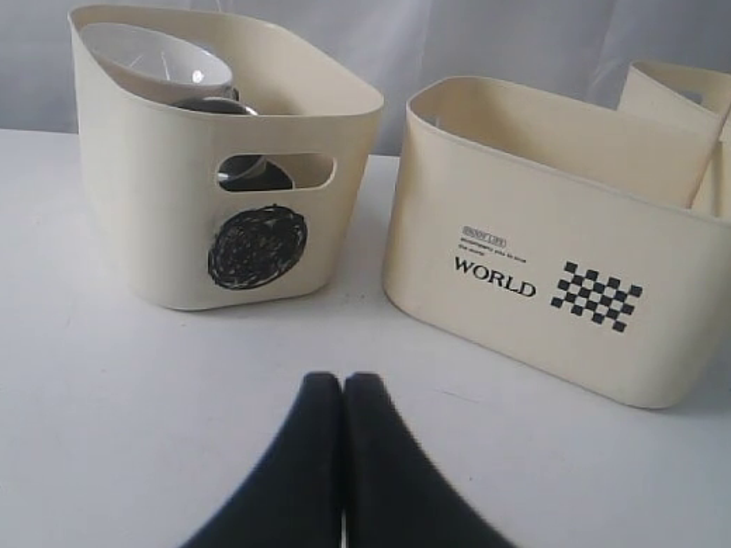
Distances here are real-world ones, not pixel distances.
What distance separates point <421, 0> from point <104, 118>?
449 mm

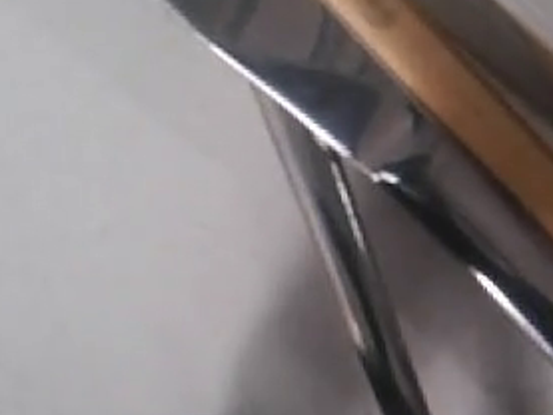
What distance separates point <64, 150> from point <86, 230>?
10 mm

